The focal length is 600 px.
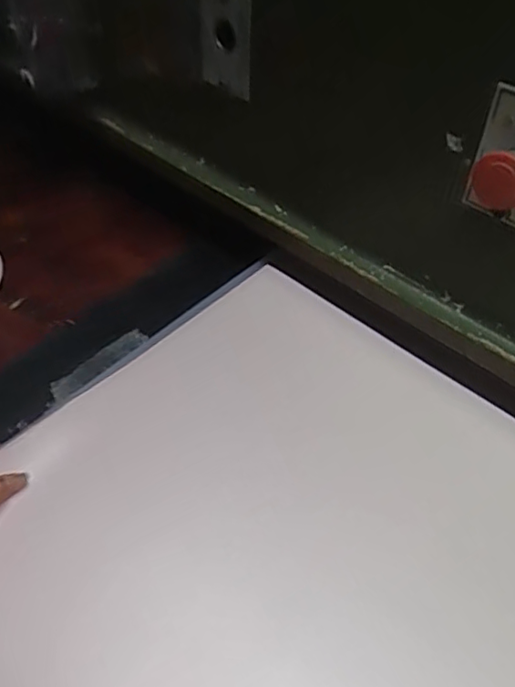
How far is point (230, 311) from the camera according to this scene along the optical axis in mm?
583

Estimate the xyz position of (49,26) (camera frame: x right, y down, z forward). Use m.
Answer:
(-0.212, -0.324, 0.604)

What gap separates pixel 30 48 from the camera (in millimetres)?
658

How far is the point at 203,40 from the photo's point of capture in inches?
21.59

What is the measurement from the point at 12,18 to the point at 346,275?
44.3 cm

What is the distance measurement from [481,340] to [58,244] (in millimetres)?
470

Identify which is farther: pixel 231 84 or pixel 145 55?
pixel 145 55

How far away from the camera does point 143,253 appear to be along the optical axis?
67.3 centimetres

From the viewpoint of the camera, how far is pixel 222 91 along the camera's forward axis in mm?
544

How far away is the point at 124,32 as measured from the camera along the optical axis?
0.618m

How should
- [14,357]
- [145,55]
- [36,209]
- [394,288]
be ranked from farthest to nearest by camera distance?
[36,209], [145,55], [14,357], [394,288]

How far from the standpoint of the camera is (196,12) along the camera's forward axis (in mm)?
542

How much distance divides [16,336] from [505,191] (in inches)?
18.25

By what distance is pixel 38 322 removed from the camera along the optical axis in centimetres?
60.8

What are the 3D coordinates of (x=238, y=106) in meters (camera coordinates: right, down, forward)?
(-0.018, -0.224, 0.557)

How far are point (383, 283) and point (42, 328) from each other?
338 millimetres

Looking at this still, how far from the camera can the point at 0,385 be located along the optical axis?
1.807 feet

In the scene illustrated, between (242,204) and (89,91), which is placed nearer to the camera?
(242,204)

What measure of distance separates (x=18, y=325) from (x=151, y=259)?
15.6cm

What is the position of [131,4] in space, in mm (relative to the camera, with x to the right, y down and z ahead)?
(-126, -339, 589)

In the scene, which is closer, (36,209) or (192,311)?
(192,311)

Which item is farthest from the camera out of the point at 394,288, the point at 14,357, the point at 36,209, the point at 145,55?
the point at 36,209
